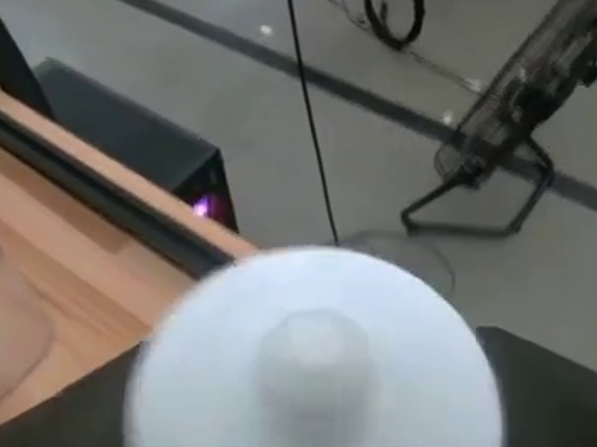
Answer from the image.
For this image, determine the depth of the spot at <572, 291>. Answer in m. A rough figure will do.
1.3
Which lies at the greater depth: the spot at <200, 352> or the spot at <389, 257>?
spot at <389, 257>
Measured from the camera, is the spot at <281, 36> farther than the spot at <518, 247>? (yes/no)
Yes.
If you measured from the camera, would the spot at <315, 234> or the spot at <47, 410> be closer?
spot at <47, 410>
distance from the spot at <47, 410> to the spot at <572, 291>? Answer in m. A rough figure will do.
1.4
